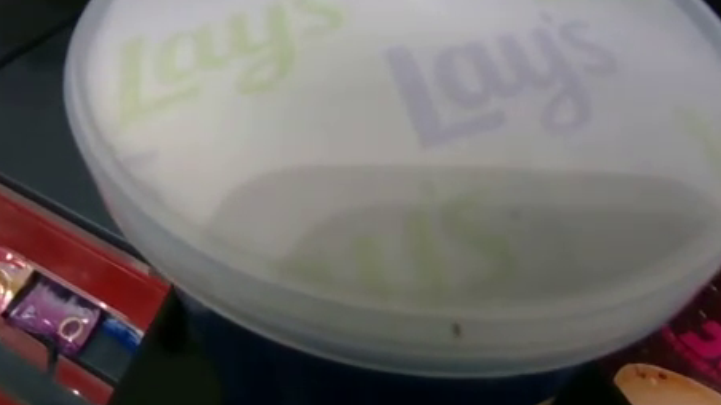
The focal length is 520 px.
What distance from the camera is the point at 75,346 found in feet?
2.079

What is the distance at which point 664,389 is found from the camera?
21.2 cm

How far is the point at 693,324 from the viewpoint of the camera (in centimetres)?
19.6

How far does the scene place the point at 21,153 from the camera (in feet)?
1.059

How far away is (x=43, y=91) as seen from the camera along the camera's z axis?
36.3 cm

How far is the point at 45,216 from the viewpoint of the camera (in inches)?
11.80

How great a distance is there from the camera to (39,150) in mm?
327
